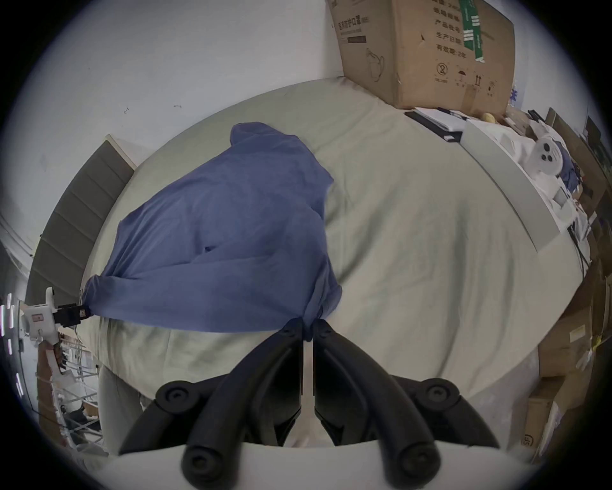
Quick one: depth of point (341, 102) in cm? Leave out the unit.
Answer:
42.5
Estimate how far from the lens point (322, 167) is. (in cm) Leave out the unit.
Answer:
26.7
What's the distance from my viewpoint to point (402, 164) in cm? Leave out the unit.
Answer:
25.0
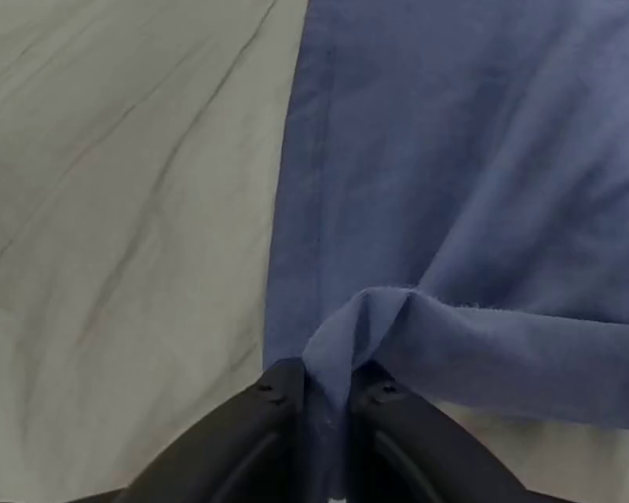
Quick one: depth of point (250, 26) in cm? Leave out the unit.
Answer:
22.4
Estimate how far from the lens point (447, 210) is. (in cm) Leave out the unit.
Answer:
18.5
What's the distance from my viewpoint to point (198, 472) in cm? Leave out the unit.
Answer:
7.0
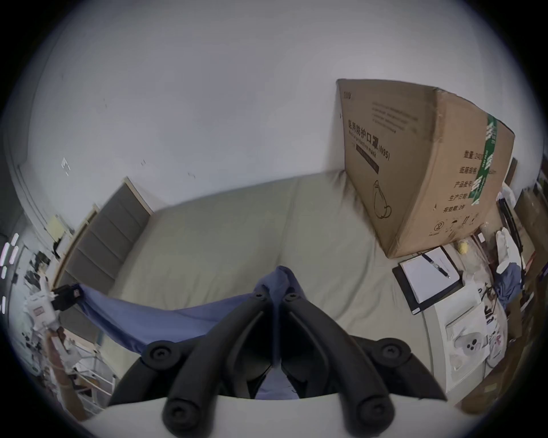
Quick one: depth of point (211, 164) in cm? Leave out the unit.
Answer:
87.4
Estimate how far from the lens point (258, 304) is. (in cm) Leave out the unit.
Answer:
8.2
What's the distance from my viewpoint to point (334, 312) in cm? Leave out the unit.
Answer:
37.8
